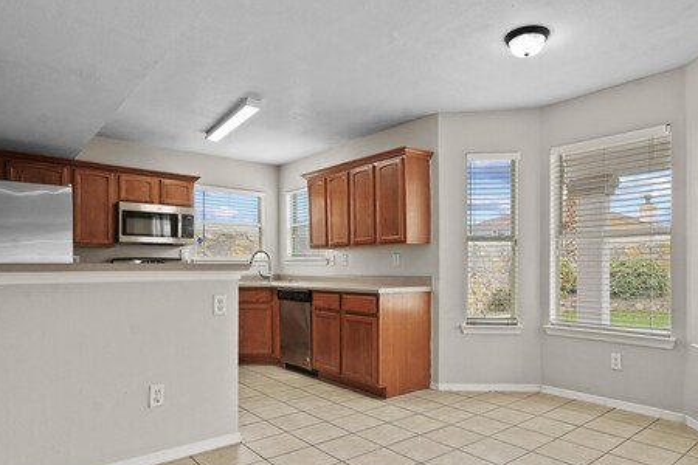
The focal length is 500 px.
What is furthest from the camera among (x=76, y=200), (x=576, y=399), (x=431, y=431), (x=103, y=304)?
(x=76, y=200)

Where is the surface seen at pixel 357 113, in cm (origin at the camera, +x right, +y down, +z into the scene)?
(9, -110, 474)

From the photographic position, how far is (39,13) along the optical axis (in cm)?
248

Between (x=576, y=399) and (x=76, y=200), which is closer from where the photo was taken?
(x=576, y=399)

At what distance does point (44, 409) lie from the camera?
101 inches

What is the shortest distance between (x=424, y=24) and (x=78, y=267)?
236cm

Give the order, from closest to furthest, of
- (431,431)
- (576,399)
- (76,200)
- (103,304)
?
(103,304), (431,431), (576,399), (76,200)

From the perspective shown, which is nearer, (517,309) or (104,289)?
(104,289)

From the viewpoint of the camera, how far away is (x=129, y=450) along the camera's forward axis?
2.79m

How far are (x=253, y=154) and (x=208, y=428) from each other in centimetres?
399

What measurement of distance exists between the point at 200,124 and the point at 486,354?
3542mm

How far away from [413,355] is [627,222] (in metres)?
2.10

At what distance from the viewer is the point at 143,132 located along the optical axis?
545cm

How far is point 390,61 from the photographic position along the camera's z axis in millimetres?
3560

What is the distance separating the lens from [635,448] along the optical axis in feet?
9.45

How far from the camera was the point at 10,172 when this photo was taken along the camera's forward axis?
4.81 m

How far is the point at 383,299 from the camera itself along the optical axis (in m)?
4.26

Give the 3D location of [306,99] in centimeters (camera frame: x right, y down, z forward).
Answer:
(-35, -112, 438)

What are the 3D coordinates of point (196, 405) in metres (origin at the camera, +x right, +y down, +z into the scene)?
(-0.92, 1.06, 3.04)

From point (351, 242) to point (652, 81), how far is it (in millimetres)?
2988

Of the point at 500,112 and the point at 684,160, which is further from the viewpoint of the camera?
the point at 500,112

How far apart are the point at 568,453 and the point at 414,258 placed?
7.69ft

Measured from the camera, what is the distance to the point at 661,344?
348cm
